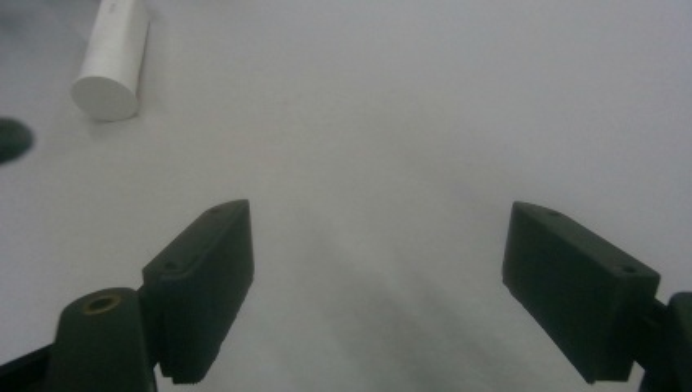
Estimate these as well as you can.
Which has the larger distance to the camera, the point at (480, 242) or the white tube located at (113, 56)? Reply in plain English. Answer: Probably the white tube located at (113, 56).
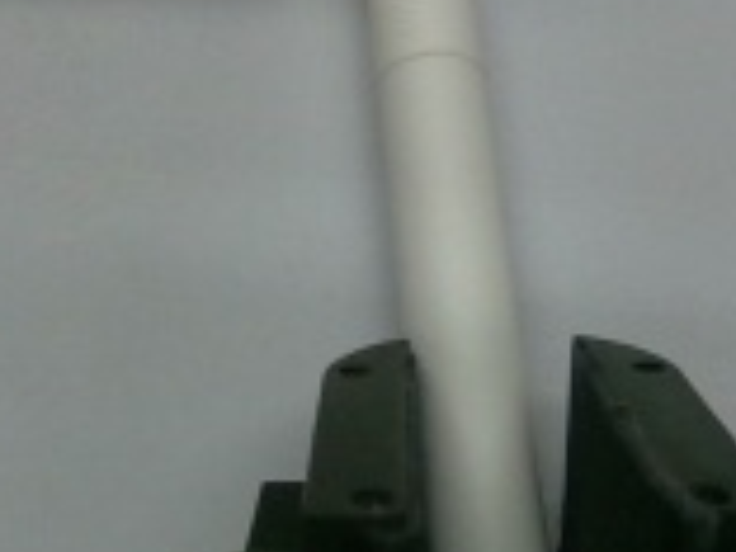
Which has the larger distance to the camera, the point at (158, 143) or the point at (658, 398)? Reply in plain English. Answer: Probably the point at (158, 143).
